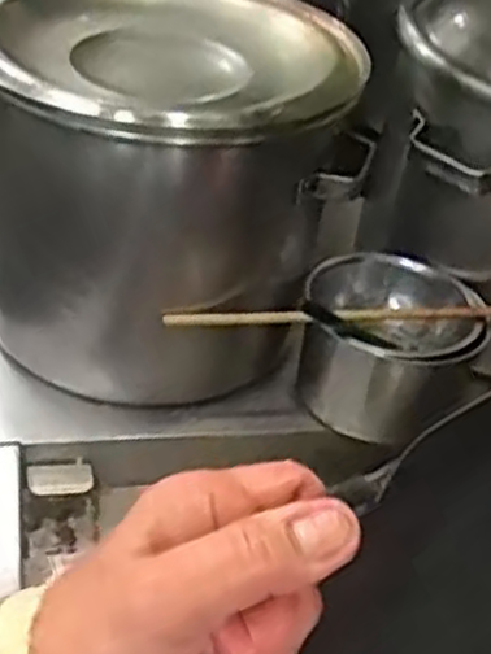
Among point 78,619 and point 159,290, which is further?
point 159,290

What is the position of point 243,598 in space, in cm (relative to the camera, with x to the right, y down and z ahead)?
(-0.1, 8.5, 29.7)

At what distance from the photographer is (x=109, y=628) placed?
28.5 centimetres

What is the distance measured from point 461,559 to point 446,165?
0.553 m

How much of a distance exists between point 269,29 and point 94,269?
10.87 inches

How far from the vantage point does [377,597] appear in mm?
415

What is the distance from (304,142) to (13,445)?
388mm

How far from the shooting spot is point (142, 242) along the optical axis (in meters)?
0.872

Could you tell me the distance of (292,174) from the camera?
0.811m

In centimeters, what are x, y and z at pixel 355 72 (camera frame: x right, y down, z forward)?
(9.4, -22.0, 81.6)

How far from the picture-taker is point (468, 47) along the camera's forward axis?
0.975 metres

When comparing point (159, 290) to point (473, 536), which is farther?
point (159, 290)

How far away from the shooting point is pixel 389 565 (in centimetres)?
40.9

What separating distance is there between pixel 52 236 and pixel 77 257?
32 millimetres

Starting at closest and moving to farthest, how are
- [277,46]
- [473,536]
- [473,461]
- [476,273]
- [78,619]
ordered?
[78,619] → [473,461] → [473,536] → [277,46] → [476,273]

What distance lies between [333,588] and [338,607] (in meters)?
0.012

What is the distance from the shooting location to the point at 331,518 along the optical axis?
1.003 feet

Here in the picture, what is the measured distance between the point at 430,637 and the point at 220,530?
18.7cm

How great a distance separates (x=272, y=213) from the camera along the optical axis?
2.756 feet

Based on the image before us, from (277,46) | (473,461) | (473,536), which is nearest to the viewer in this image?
(473,461)

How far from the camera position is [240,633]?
300 mm

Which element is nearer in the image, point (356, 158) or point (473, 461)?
point (473, 461)

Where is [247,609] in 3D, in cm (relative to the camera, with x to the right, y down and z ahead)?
(0.0, 9.0, 30.0)
